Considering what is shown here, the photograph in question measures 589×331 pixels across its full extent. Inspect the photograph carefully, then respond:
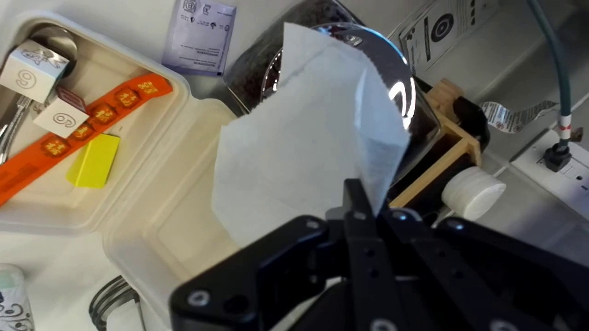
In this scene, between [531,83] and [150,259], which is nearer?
[150,259]

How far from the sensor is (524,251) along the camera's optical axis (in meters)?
0.105

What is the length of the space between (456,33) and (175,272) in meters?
0.559

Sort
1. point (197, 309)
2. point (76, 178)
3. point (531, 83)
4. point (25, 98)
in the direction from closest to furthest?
point (197, 309), point (25, 98), point (76, 178), point (531, 83)

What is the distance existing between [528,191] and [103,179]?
0.536 meters

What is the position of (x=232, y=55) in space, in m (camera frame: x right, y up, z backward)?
(-0.070, 0.122, -0.371)

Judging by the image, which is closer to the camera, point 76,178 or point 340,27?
point 340,27

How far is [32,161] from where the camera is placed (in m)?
0.322

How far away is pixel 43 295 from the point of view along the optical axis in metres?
0.462

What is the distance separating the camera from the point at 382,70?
10.69 inches

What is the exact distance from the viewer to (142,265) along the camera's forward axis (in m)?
0.408

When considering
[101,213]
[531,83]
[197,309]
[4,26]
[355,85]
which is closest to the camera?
[197,309]

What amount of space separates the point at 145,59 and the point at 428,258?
0.958 feet

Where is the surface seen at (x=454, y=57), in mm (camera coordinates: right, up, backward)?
(273, 189, -582)

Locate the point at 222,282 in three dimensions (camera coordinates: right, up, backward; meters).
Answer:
(-0.020, -0.031, -0.090)

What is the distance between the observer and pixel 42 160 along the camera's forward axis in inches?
12.81

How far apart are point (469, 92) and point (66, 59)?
1.815 feet

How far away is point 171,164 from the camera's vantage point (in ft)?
1.268

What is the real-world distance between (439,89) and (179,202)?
0.353m

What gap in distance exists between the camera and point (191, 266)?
1.352 ft

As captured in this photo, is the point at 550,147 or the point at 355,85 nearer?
the point at 355,85

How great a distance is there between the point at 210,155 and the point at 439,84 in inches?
11.80

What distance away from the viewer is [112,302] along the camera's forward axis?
514 mm
